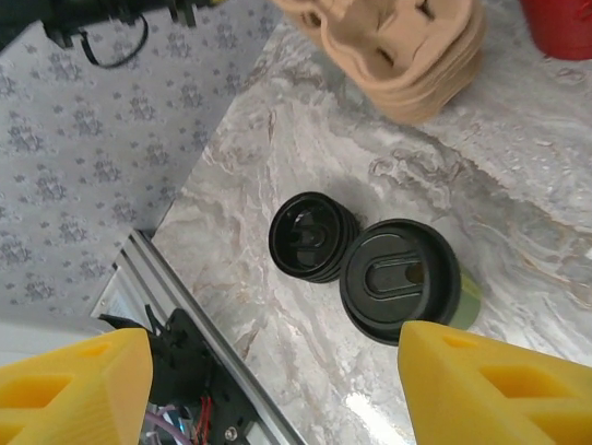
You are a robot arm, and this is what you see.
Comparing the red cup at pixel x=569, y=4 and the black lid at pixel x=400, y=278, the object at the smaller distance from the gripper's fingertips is the black lid.
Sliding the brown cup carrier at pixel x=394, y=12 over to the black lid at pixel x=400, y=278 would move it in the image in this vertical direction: down.
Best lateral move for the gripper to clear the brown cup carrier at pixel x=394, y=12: left.
